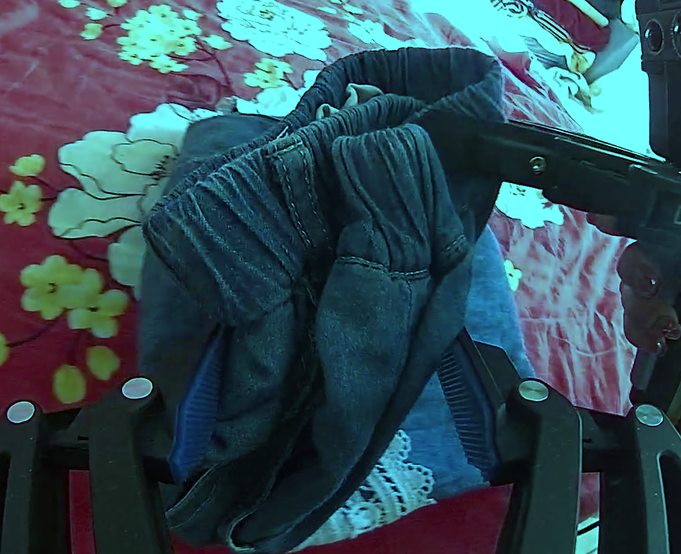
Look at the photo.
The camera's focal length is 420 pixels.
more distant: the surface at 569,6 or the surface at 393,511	the surface at 569,6
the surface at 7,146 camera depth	15.6 centimetres
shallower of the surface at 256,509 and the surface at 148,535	the surface at 148,535
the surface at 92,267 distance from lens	15.8 centimetres
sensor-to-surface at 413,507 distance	14.9 centimetres
